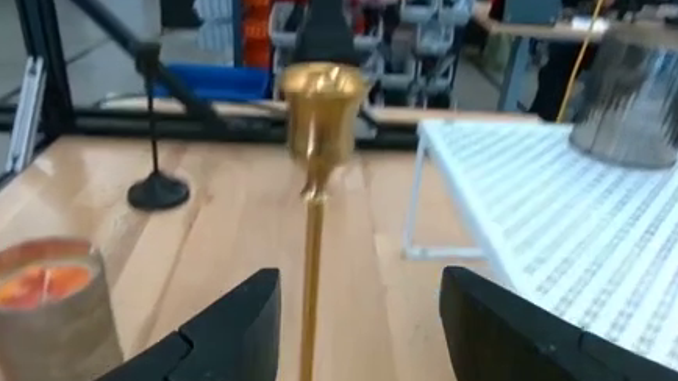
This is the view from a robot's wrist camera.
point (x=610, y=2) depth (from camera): 237.2cm.
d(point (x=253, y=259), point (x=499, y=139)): 24.2cm.
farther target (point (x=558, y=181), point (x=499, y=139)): Point (x=499, y=139).
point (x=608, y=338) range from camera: 21.9cm.
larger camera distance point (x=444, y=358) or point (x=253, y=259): Point (x=253, y=259).
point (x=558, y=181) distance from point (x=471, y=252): 16.9cm.
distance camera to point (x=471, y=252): 50.6cm.
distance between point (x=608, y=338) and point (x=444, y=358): 17.9cm.
